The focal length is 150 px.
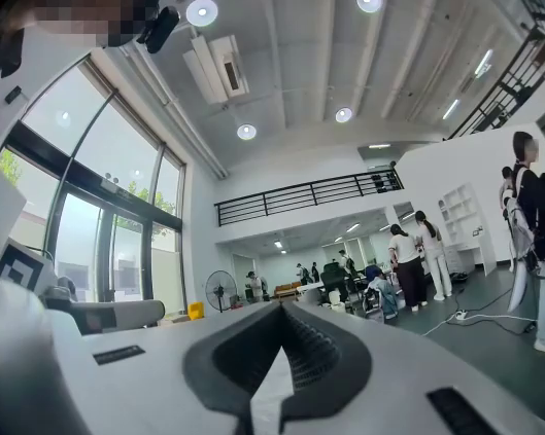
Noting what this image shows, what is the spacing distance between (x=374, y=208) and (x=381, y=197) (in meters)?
0.439

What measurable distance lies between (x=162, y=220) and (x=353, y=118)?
22.567 feet

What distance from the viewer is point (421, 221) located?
1921mm

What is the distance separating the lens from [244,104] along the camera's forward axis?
4.110 meters

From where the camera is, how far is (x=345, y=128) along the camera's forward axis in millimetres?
4950

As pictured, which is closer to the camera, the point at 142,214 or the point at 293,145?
the point at 142,214

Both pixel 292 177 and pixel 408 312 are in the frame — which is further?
pixel 292 177

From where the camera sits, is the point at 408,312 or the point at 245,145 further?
the point at 245,145

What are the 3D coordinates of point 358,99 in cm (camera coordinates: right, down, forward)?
(274.3, -400.5, 403.5)

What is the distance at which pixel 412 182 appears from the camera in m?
3.397

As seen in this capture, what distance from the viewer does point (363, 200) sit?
4.004 m

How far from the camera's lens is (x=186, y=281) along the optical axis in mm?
2919

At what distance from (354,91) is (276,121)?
2.833 meters

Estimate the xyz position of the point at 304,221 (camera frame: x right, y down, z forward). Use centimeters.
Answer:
(85.7, 10.7, 410.5)

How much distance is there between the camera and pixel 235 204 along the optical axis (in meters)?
4.803

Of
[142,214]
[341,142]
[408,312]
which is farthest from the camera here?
[341,142]

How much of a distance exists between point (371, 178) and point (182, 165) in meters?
5.616

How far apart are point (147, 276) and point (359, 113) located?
7617 mm

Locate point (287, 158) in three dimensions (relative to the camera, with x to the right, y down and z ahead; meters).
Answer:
(0.494, -1.958, 4.993)

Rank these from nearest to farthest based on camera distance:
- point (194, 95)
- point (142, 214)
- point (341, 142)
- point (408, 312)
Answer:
point (408, 312) < point (142, 214) < point (194, 95) < point (341, 142)

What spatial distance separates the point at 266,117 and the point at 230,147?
1.711 meters

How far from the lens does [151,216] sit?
254.8cm

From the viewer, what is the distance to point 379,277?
2.153 meters
